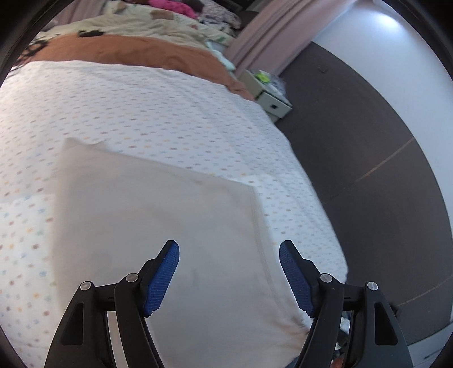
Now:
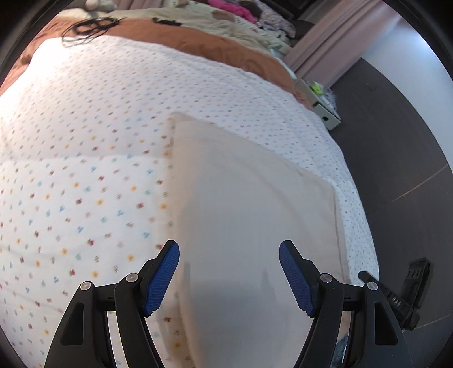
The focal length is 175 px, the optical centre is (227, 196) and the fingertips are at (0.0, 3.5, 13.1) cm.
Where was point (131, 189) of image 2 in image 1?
[27, 231]
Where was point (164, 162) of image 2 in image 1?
[53, 198]
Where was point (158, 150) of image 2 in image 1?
[50, 185]
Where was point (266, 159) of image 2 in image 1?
[149, 172]
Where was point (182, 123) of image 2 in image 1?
[67, 151]
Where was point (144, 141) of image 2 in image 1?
[40, 178]
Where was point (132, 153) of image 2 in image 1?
[29, 193]
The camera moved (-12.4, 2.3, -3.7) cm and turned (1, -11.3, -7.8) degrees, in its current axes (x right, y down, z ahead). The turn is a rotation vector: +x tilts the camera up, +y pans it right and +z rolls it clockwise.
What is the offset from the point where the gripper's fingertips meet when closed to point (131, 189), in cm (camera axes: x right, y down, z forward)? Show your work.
In image 1: (27, 231)
Lens distortion: too large to triangulate
Depth ≈ 20.1 cm
Right of the camera ≈ -12.4 cm
Down from the camera ≈ -0.9 cm
Offset = (right, down, depth) − fingertips = (-12.4, -0.9, 20.1) − (0.0, 3.5, 13.1) = (-12.4, -4.4, 7.0) cm
Would the fingertips close on that exact spot? no
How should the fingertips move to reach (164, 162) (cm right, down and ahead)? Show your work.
In image 1: (53, 198)
Lens distortion: too large to triangulate
Depth ≈ 24.2 cm
Right of the camera ≈ -9.3 cm
Down from the camera ≈ -5.0 cm
Offset = (right, down, depth) − fingertips = (-9.3, -5.0, 24.2) − (0.0, 3.5, 13.1) = (-9.3, -8.5, 11.1) cm
Would the fingertips close on that exact spot? no
